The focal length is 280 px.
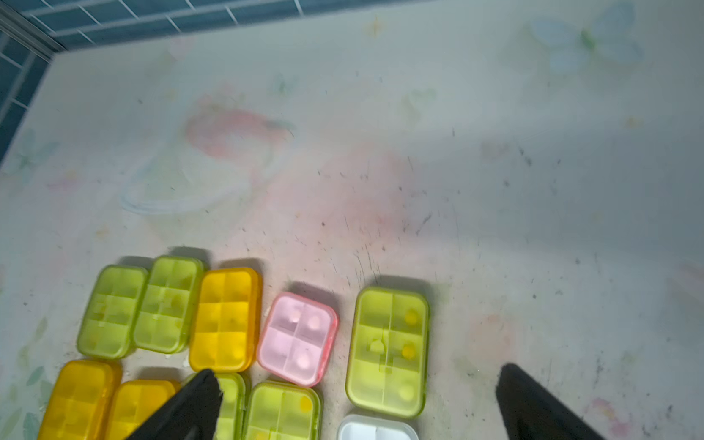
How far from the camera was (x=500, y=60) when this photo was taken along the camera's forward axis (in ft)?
1.133

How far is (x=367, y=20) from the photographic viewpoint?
1.360ft

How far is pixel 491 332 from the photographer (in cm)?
26.5

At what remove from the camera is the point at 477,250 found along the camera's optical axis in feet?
0.946

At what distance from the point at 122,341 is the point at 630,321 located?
50.5 centimetres

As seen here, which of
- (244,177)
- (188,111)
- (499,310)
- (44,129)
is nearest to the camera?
(499,310)

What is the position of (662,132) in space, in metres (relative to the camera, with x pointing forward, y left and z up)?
(0.282, -0.305, 0.081)

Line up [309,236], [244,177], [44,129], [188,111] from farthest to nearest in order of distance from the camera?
[44,129], [188,111], [244,177], [309,236]

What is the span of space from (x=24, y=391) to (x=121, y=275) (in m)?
0.189

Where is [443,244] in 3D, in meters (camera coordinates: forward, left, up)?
(0.297, -0.094, -0.023)

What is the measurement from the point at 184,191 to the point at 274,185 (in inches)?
5.47

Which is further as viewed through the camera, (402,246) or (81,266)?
(81,266)

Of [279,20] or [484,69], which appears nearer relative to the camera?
[484,69]

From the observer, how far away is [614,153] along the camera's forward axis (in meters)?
0.286

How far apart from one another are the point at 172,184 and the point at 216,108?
124 millimetres

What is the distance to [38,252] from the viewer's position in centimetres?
42.5

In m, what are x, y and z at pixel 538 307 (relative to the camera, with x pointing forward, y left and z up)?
(0.262, -0.169, -0.074)

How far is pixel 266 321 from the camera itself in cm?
29.5

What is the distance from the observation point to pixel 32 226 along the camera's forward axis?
0.444 metres

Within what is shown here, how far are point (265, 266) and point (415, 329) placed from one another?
180mm

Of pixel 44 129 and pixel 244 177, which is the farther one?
pixel 44 129

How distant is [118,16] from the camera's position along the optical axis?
20.12 inches

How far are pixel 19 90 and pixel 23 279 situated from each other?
357 millimetres
